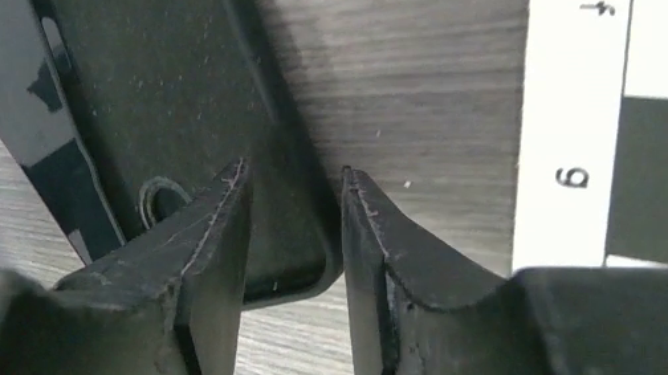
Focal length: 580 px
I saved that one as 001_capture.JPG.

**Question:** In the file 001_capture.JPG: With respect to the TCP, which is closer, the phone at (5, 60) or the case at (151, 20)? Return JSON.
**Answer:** {"estimate": "case"}

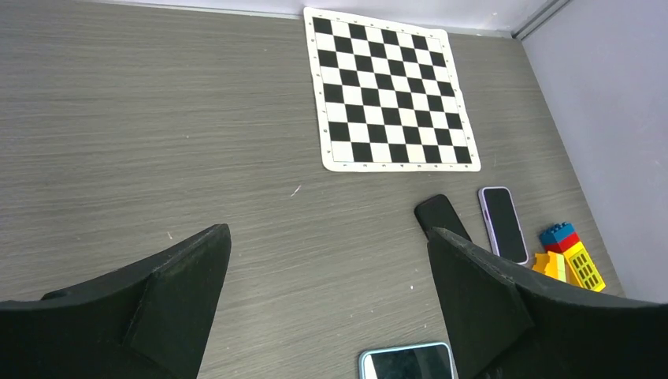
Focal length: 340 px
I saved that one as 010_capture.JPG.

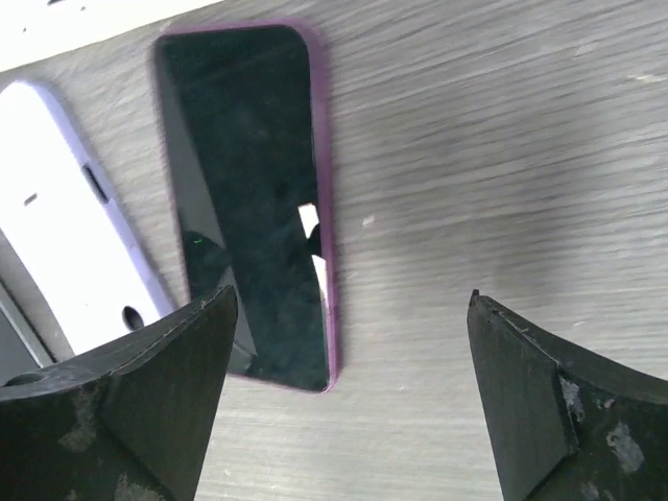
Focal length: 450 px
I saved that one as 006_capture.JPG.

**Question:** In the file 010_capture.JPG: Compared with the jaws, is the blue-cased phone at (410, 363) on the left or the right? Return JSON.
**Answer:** {"estimate": "right"}

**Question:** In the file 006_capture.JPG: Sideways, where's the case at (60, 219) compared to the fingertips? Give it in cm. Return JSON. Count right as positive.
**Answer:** {"right_cm": -14.2}

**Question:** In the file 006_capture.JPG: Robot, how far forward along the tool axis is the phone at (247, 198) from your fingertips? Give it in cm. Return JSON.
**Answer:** {"estimate_cm": 4.8}

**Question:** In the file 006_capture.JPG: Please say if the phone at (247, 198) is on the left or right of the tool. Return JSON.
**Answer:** {"estimate": "left"}

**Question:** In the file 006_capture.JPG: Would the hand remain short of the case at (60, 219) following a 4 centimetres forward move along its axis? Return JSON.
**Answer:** {"estimate": true}

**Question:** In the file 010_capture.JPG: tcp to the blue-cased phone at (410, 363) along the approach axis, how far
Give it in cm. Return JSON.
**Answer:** {"estimate_cm": 4.3}

